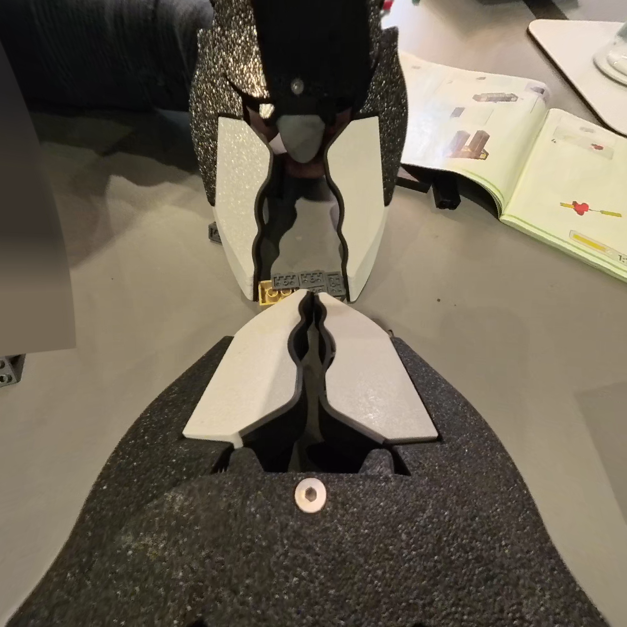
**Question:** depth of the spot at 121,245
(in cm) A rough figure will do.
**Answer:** 18

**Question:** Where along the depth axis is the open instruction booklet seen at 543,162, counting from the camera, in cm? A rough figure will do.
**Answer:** 23

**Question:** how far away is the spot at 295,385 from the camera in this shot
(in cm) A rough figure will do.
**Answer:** 8

